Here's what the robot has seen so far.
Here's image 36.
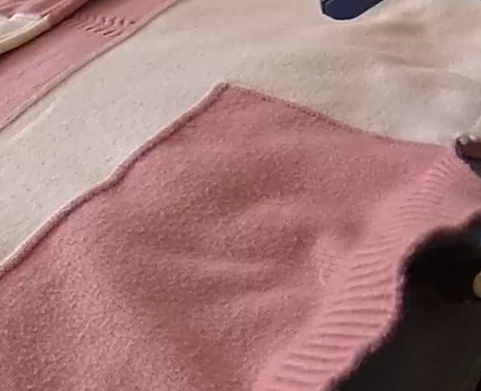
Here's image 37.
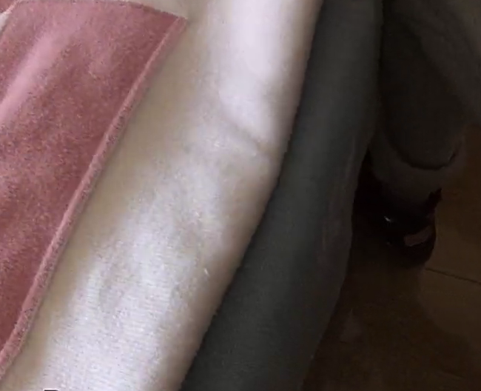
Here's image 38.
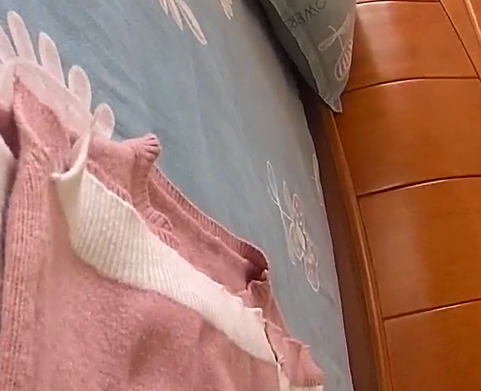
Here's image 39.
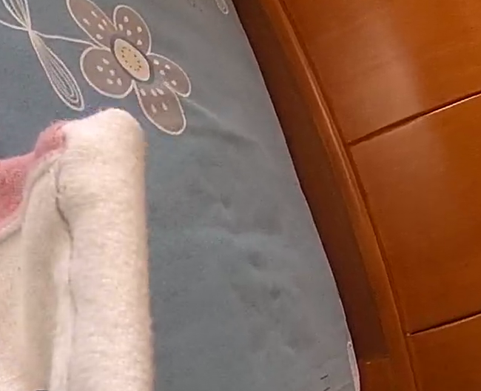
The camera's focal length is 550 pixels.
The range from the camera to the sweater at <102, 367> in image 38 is 0.182 meters.
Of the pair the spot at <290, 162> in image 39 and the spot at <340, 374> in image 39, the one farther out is the spot at <290, 162> in image 39.
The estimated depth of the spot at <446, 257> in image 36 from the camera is 0.155 meters.
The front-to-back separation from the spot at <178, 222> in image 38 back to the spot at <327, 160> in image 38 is 0.859 meters.
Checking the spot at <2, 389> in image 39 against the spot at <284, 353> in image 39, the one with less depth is the spot at <2, 389> in image 39.
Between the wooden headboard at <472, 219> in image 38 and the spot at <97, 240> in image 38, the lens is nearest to the spot at <97, 240> in image 38.
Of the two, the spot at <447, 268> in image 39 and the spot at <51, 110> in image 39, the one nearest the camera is the spot at <51, 110> in image 39.
